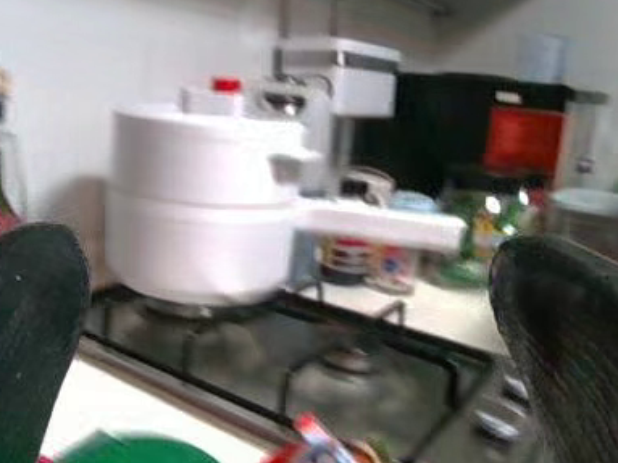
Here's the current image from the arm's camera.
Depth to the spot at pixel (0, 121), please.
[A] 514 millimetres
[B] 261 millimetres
[A]
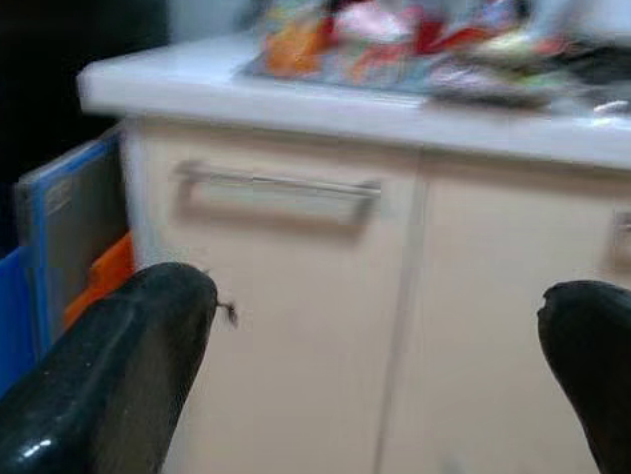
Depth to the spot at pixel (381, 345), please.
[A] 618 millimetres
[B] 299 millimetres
[A]
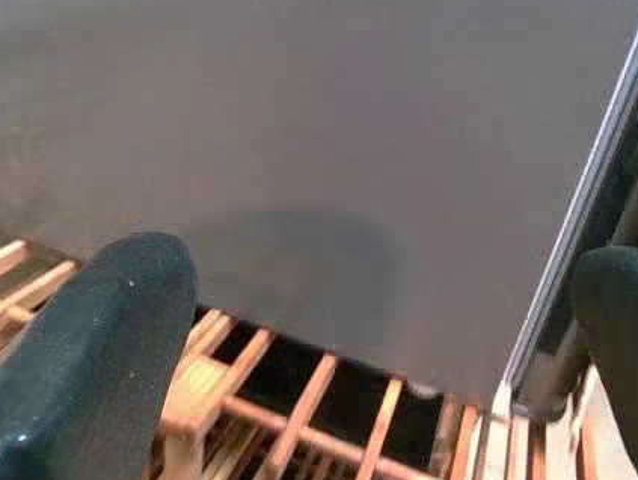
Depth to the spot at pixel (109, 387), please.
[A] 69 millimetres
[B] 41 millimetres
[A]
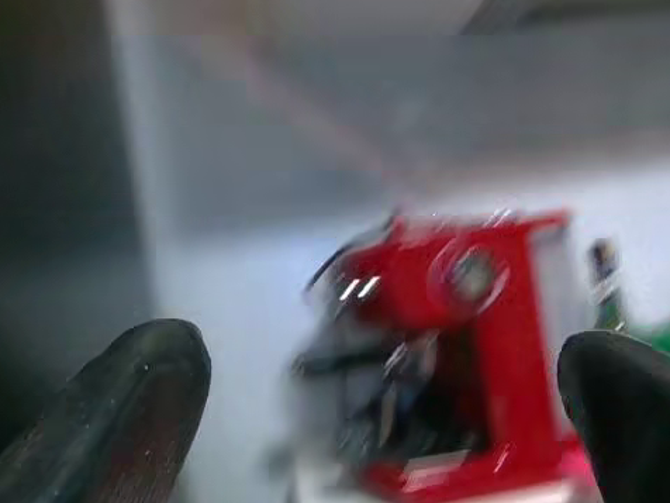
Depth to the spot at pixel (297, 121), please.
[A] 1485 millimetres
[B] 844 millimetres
[B]
